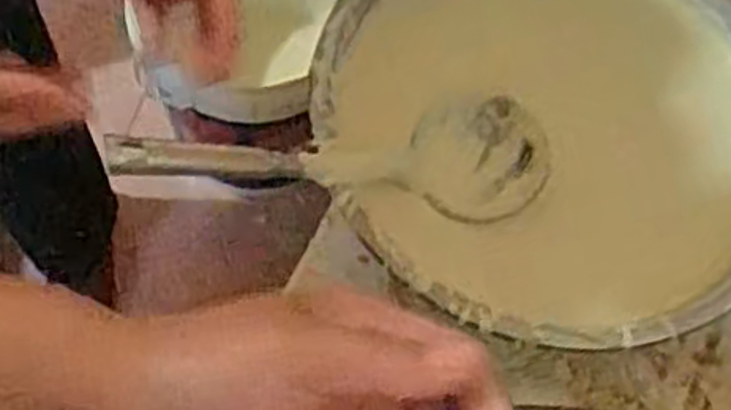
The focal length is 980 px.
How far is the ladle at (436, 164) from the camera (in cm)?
74.2
